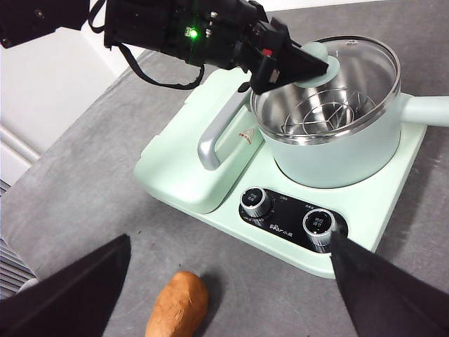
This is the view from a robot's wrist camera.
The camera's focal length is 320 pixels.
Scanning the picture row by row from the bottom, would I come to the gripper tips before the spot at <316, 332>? No.
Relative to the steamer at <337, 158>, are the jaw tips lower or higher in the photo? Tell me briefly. The jaw tips are lower in the photo.
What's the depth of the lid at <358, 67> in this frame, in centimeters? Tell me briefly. 35.0cm, roughly.
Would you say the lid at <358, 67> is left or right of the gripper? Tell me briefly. The lid at <358, 67>? right.
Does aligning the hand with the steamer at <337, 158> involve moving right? yes
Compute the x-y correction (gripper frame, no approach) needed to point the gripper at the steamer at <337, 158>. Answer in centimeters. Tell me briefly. The gripper should go 10.8cm right and 3.5cm down.
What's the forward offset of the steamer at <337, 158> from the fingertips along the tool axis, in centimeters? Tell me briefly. Something like 19.8cm.
